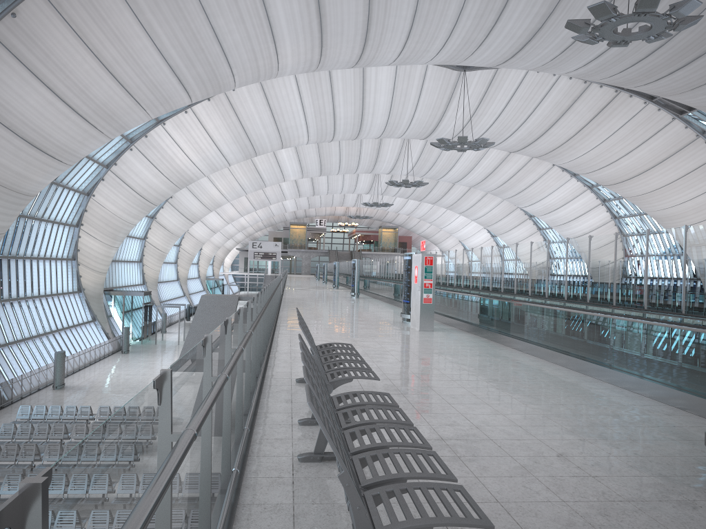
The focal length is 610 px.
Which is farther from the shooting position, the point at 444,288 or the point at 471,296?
the point at 444,288

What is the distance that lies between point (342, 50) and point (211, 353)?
87.1 ft

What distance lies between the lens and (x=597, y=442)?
5147 mm

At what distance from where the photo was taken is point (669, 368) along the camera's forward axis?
6957mm

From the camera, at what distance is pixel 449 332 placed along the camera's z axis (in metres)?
14.2

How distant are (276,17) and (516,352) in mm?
18052

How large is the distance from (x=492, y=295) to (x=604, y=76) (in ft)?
66.7

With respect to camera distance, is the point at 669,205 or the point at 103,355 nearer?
the point at 103,355

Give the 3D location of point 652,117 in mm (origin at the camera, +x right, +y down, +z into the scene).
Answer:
(20199, -9925, 41226)

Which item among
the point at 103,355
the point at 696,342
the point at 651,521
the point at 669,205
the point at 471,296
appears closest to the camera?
the point at 651,521

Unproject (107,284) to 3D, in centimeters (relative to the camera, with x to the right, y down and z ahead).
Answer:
(-1970, 158, 4914)

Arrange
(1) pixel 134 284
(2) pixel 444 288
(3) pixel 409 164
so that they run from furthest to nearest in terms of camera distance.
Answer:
(3) pixel 409 164
(1) pixel 134 284
(2) pixel 444 288

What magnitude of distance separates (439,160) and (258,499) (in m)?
59.7

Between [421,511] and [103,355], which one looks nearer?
[421,511]

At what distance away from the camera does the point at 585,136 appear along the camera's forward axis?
4392cm

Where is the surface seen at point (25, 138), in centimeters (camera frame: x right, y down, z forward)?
(-1273, -491, 2375)

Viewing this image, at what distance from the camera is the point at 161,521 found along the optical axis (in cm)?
184

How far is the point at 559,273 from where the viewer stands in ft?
43.7

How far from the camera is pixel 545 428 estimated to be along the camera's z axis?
5.56 metres

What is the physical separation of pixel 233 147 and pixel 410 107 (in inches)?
498

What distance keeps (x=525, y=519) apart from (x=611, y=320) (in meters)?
5.41

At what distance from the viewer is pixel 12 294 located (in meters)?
32.4

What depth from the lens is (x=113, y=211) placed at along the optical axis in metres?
41.7
